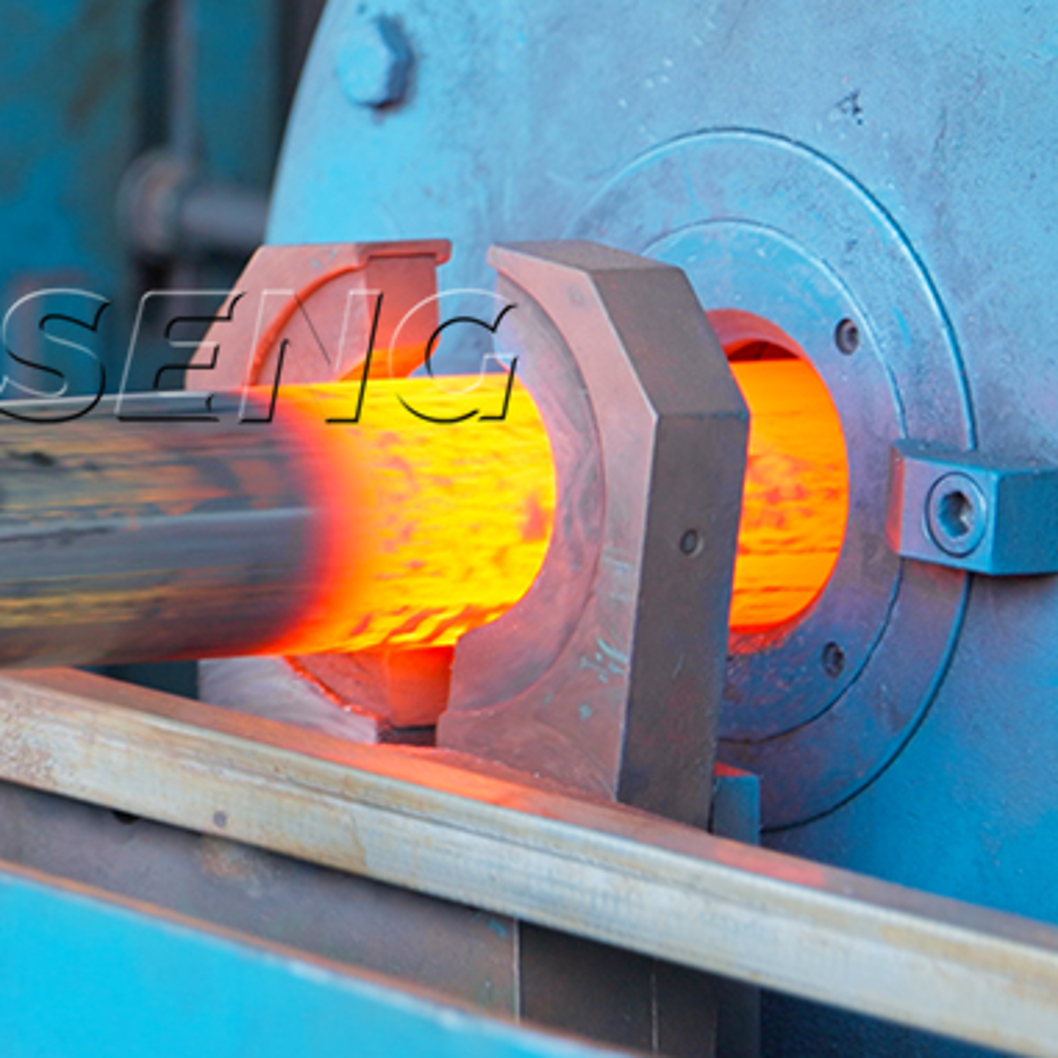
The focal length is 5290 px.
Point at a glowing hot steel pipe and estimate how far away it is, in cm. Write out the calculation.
Pixel: (495, 504)
Opposite edges: (334, 515), (845, 492)
Apparent size = √((845 − 334)² + (515 − 492)²) = 512 px
Actual size ≈ 14.5 cm
Distance from the camera = focal length × actual size ÷ apparent size = 5290 × 14.5 ÷ 512 = 149.8 cm
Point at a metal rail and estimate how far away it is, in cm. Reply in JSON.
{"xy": [526, 862], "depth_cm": 140.6}
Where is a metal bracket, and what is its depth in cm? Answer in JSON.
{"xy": [978, 512], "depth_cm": 148.5}
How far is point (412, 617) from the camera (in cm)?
150.9
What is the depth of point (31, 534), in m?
1.408
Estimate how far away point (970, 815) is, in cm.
152.2
